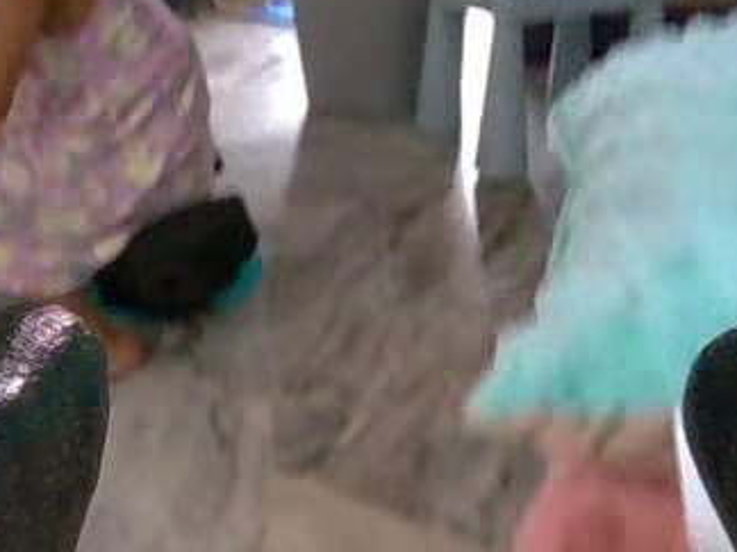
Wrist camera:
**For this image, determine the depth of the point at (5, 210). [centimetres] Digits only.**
98.8

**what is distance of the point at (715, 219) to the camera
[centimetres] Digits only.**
20.6

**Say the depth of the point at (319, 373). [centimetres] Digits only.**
101.2

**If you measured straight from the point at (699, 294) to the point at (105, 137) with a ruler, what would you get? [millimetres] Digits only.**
928

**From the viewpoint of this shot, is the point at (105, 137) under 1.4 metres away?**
yep

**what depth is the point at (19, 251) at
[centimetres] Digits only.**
101.1

